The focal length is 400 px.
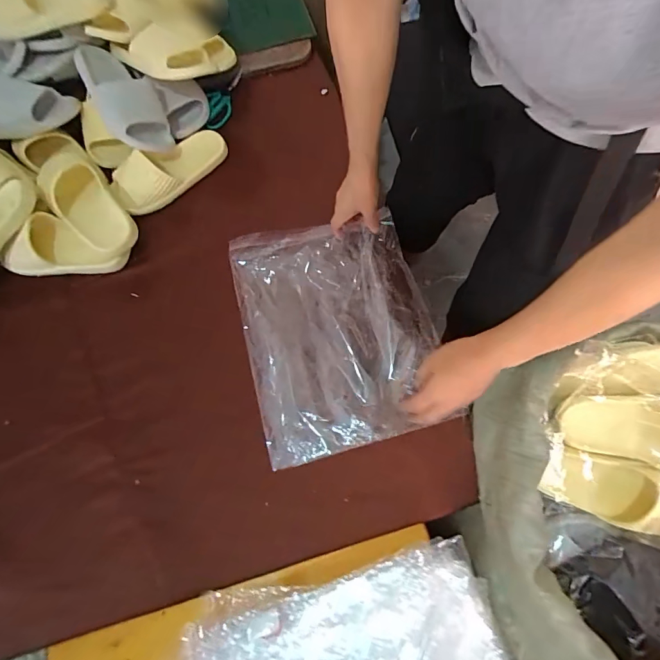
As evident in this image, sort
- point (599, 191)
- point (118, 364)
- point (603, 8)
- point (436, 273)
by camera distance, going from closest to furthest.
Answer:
point (603, 8)
point (599, 191)
point (118, 364)
point (436, 273)

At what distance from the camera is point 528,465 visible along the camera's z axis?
1.648ft

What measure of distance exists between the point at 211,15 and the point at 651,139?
99.6 centimetres

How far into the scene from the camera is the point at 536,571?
1.531ft

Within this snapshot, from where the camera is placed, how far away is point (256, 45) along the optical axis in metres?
1.000

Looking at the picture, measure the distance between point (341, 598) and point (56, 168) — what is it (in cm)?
86.8

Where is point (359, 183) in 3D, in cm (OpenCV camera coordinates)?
(4.2, -20.5, 56.6)

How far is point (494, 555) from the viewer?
539 millimetres

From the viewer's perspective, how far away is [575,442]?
570 mm

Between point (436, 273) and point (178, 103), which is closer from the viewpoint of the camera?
point (178, 103)

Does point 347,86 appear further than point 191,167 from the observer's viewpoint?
No

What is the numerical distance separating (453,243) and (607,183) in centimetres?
90.9

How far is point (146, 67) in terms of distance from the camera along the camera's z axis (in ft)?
2.585

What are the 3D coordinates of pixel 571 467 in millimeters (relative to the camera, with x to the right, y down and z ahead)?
(347, 198, 577)

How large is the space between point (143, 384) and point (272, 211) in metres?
0.497

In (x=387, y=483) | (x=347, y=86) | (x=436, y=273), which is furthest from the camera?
(x=436, y=273)

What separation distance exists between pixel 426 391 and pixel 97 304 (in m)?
0.589

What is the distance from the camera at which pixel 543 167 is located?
41.2 cm

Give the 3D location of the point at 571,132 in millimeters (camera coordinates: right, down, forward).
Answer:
(214, -175, 356)

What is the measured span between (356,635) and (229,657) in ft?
0.551

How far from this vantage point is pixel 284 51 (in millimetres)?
912

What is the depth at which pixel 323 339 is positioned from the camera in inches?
25.90
